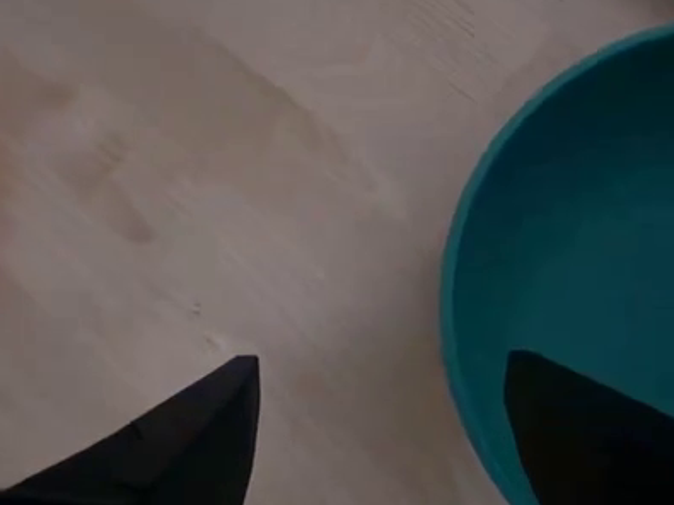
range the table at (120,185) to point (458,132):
13.8 cm
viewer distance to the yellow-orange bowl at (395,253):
Can't see any yellow-orange bowl
